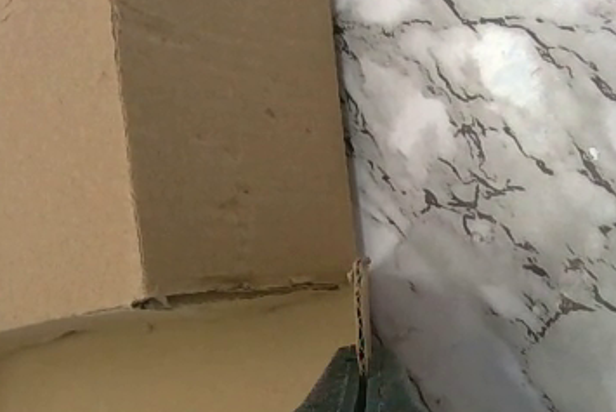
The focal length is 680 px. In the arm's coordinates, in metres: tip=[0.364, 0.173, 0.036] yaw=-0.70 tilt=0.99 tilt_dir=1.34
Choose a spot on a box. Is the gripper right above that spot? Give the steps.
Box: at (91, 138)
Going straight down, the gripper lands at: (427, 351)
Offset right in the picture ~ -0.034 m
Offset up in the picture ~ 0.047 m
Picture right, in the arm's axes = (cos(yaw), sin(yaw)) = (cos(-0.70), sin(-0.70)) = (0.765, -0.644)
Picture up, in the arm's axes = (-sin(yaw), cos(yaw)) = (0.644, 0.765)
Move = offset right * picture right + offset up * picture up = -0.034 * (0.765, -0.644) + 0.047 * (0.644, 0.765) = (0.004, 0.058) m
Target = tip + move = (0.364, 0.173) + (0.004, 0.058) = (0.368, 0.231) m
Length of the move = sqrt(0.004**2 + 0.058**2) = 0.058 m
Lined up (within 0.02 m)? 0.058 >= 0.02, so no
